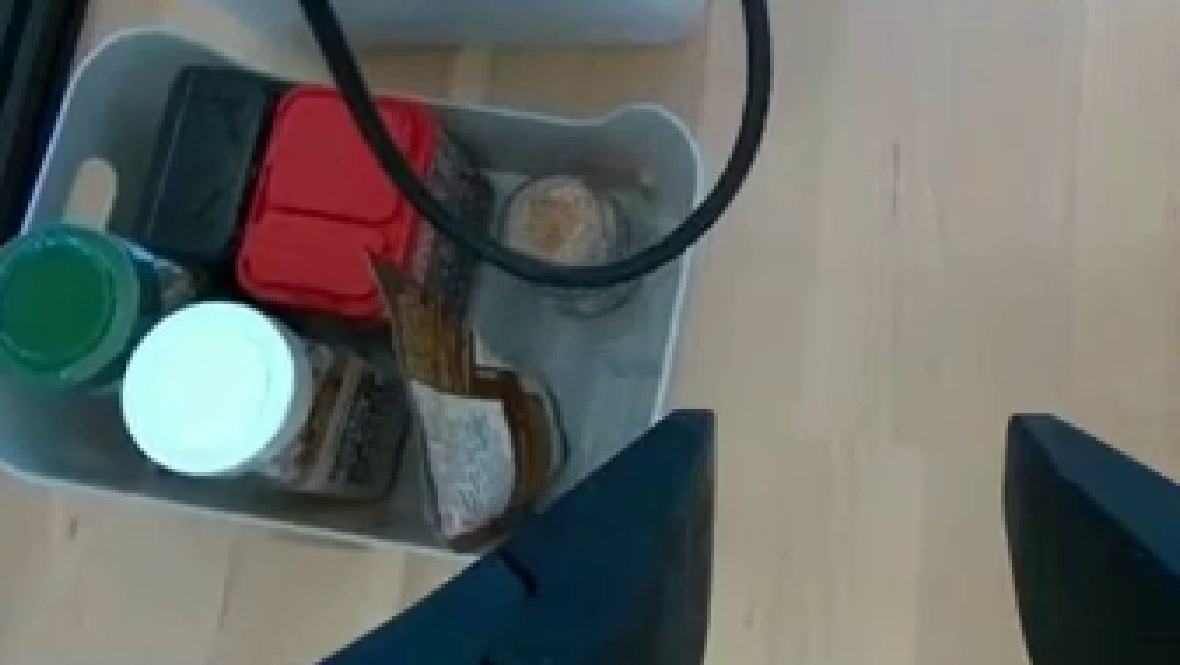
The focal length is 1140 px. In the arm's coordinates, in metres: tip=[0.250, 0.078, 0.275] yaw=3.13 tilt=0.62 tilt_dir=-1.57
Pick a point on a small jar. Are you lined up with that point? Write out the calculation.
Small jar: pixel (264, 407)
Going straight down, the gripper lands at: (797, 544)
Gap right in the picture ~ -0.137 m
Gap up in the picture ~ 0.030 m
Picture right, in the arm's axes = (cos(yaw), sin(yaw)) = (cos(3.13), sin(3.13)) = (-1.000, 0.012)
Picture up, in the arm's axes = (-sin(yaw), cos(yaw)) = (-0.012, -1.000)
Move = gap right * picture right + gap up * picture up = -0.137 * (-1.000, 0.012) + 0.030 * (-0.012, -1.000) = (0.137, -0.032) m
Goal = tip + move = (0.250, 0.078) + (0.137, -0.032) = (0.387, 0.046) m
Distance to move = sqrt(0.137**2 + (-0.032)**2) = 0.141 m
Lined up (within 0.02 m)? 0.141 >= 0.02, so no
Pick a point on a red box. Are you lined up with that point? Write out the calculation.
Red box: pixel (334, 218)
Going straight down, the gripper lands at: (797, 544)
Gap right in the picture ~ -0.135 m
Gap up in the picture ~ 0.089 m
Picture right, in the arm's axes = (cos(yaw), sin(yaw)) = (cos(3.13), sin(3.13)) = (-1.000, 0.012)
Picture up, in the arm's axes = (-sin(yaw), cos(yaw)) = (-0.012, -1.000)
Move = gap right * picture right + gap up * picture up = -0.135 * (-1.000, 0.012) + 0.089 * (-0.012, -1.000) = (0.134, -0.091) m
Goal = tip + move = (0.250, 0.078) + (0.134, -0.091) = (0.384, -0.013) m
Distance to move = sqrt(0.134**2 + (-0.091)**2) = 0.162 m
Lined up (within 0.02 m)? 0.162 >= 0.02, so no
